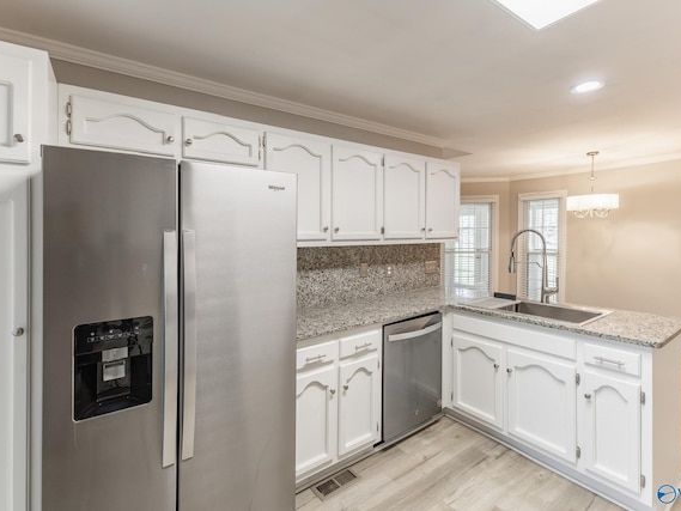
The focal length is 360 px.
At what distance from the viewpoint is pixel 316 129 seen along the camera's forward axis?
2.70 metres

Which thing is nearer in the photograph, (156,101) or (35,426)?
(35,426)

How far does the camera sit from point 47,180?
1.12 meters

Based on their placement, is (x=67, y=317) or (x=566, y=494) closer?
(x=67, y=317)

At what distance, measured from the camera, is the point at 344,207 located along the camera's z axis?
2.48m

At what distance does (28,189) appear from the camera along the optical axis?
47.8 inches

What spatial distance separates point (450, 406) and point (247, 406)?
1829mm

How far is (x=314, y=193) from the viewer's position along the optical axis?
2.33 metres

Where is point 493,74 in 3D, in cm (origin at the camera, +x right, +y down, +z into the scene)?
(88, -104, 203)

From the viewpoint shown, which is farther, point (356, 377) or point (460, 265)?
point (460, 265)

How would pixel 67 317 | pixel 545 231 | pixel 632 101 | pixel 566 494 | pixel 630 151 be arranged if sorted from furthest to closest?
pixel 545 231 > pixel 630 151 > pixel 632 101 > pixel 566 494 > pixel 67 317

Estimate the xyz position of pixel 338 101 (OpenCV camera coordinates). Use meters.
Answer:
(-0.01, -1.06, 2.45)

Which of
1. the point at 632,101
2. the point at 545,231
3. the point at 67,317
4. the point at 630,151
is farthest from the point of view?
the point at 545,231

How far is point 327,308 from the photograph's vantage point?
267cm

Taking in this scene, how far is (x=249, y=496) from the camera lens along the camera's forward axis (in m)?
1.53

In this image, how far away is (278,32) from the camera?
5.38 feet

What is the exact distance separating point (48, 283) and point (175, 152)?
96 centimetres

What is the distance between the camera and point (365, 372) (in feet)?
7.33

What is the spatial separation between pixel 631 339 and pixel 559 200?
415cm

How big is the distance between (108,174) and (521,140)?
3546 millimetres

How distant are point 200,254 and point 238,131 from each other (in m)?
0.96

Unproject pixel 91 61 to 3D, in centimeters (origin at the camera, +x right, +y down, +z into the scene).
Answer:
(-126, -98, 184)

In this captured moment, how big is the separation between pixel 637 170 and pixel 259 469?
5.37 metres
